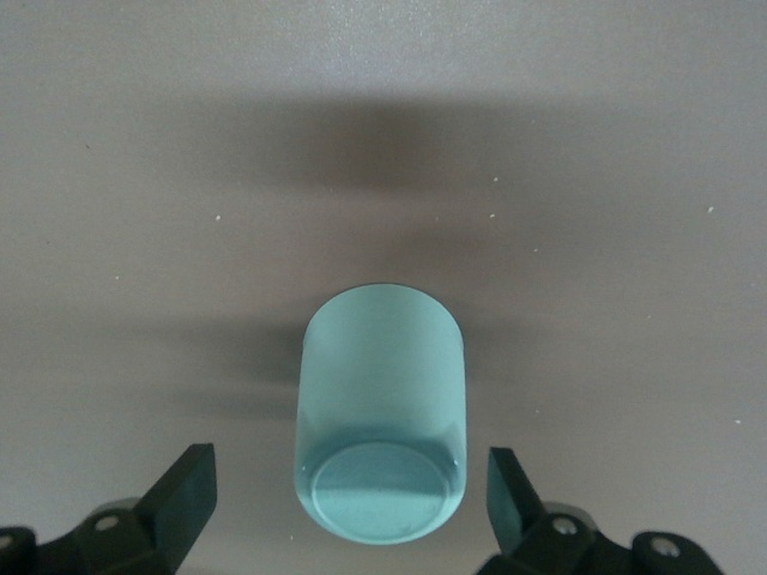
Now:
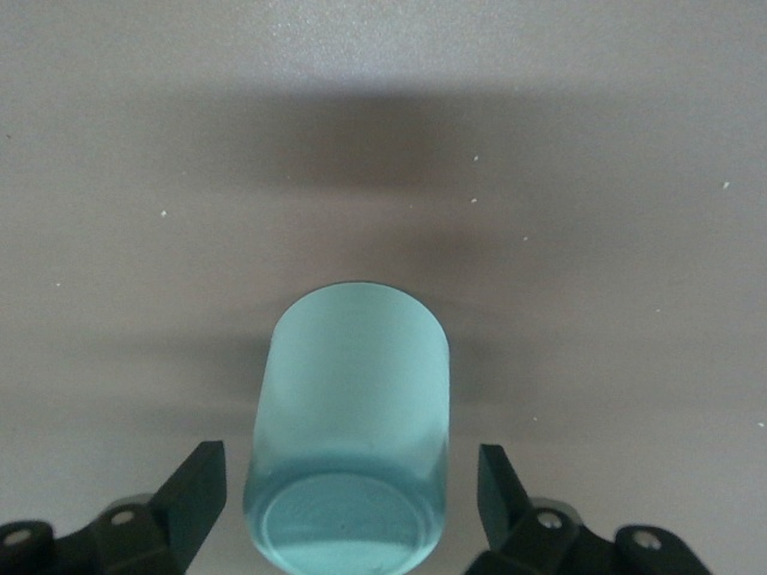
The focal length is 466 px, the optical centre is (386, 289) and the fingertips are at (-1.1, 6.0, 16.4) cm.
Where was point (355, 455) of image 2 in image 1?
[388, 432]
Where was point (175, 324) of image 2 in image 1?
[215, 314]
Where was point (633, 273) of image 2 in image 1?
[628, 283]
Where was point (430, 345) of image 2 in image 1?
[449, 343]
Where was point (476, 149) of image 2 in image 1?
[484, 157]
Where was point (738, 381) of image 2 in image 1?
[720, 382]
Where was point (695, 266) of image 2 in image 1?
[684, 279]
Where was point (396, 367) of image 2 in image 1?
[422, 360]
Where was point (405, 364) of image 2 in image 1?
[430, 358]
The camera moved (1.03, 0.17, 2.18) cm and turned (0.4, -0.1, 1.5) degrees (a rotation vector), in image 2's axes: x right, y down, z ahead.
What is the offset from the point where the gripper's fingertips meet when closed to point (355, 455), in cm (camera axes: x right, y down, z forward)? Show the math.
Same point in image 1: (388, 432)
Lens distortion: small
Corrected for the turn = (388, 432) rotated by (-0.4, 0.1, -1.5) degrees = (393, 435)
Disparity in x = 393 - 355 = 38 px
Pixels from centre = 393 - 386 = 7 px
Depth = (focal length · move right - pixels from centre · move ahead) / disparity = (466 · 1.03 - 7 · 2.18) / 38 = (479.98 - 15.26) / 38 = 464.72 / 38 = 12.2 cm
Right of the camera = (x - centre x) · depth / focal length = (355 - 386) · 12.2 / 466 = -0.8 cm
Down from the camera = (y - centre y) · depth / focal length = (455 - 289) · 12.2 / 466 = 4.3 cm
Offset = (right, down, depth) - fingertips = (-0.8, 4.3, 12.2) - (-1.1, 6.0, 16.4) = (0.3, -1.7, -4.2) cm
Between the fingers? no
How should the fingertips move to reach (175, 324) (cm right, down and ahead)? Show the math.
Same point in image 1: (215, 314)
Lens distortion: small
Corrected for the turn = (215, 314) rotated by (-0.4, 0.1, -1.5) degrees = (217, 322)
Disparity in x = 217 - 175 = 42 px
Pixels from centre = 217 - 386 = -169 px
Depth = (focal length · move right - pixels from centre · move ahead) / disparity = (466 · 1.03 - (-169) · 2.18) / 42 = (479.98 - (-368.42)) / 42 = 848.4 / 42 = 20.2 cm
Right of the camera = (x - centre x) · depth / focal length = (175 - 386) · 20.2 / 466 = -9.1 cm
Down from the camera = (y - centre y) · depth / focal length = (324 - 289) · 20.2 / 466 = 1.5 cm
Offset = (right, down, depth) - fingertips = (-9.1, 1.5, 20.2) - (-1.1, 6.0, 16.4) = (-8.0, -4.5, 3.8) cm
Between the fingers? no
